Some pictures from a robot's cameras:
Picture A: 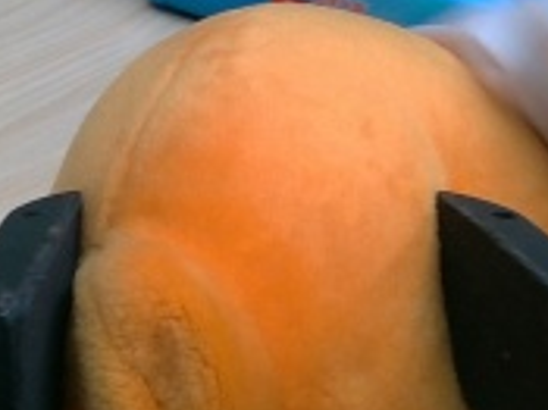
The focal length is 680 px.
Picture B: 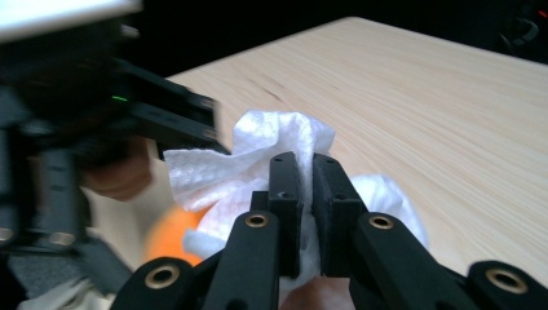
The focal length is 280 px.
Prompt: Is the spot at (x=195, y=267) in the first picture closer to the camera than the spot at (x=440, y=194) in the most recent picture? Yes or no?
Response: Yes.

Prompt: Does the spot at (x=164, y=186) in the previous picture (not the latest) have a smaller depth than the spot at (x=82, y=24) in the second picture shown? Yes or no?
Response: Yes.

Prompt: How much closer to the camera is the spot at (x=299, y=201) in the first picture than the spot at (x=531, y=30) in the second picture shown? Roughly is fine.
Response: 1.32 metres.

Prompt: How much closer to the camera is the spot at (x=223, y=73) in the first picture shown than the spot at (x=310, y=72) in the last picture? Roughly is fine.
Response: 0.36 metres.

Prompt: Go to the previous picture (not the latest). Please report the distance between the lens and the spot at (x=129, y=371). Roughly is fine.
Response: Roughly 0.08 metres.

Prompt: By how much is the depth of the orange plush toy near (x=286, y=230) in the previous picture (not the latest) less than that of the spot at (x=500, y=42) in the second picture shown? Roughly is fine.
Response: 1.32 metres.

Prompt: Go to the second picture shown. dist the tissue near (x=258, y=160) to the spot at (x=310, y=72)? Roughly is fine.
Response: Roughly 0.38 metres.

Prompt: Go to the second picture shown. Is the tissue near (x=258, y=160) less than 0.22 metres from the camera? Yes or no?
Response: Yes.

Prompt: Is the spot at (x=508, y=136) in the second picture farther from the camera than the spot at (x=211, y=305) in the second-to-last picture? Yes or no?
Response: Yes.

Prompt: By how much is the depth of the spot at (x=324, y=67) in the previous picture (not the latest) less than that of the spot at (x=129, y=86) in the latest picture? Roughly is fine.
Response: 0.06 metres.

